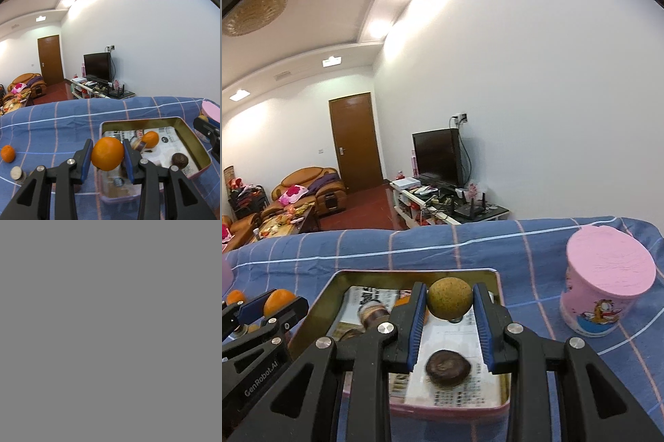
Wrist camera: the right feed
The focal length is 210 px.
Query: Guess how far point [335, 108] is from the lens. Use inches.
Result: 130.7
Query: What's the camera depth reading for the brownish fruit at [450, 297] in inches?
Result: 4.2
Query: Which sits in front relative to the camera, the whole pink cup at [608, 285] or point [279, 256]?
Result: whole pink cup at [608, 285]
